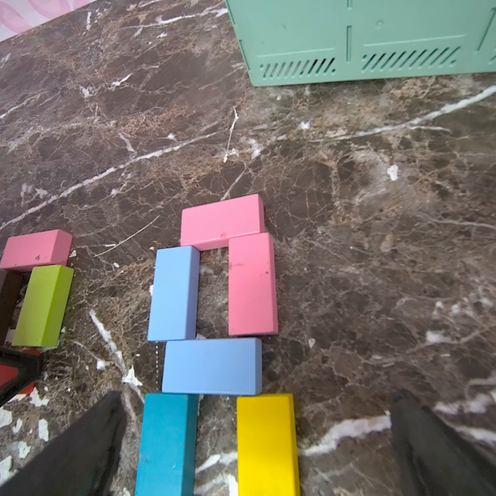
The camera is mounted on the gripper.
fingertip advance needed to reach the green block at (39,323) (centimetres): 10.5
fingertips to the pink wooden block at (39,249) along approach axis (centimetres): 15.2
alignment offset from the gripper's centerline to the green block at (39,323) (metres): 0.170 to the left; 0.057 down
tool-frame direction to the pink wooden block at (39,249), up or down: down
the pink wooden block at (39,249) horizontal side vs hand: left
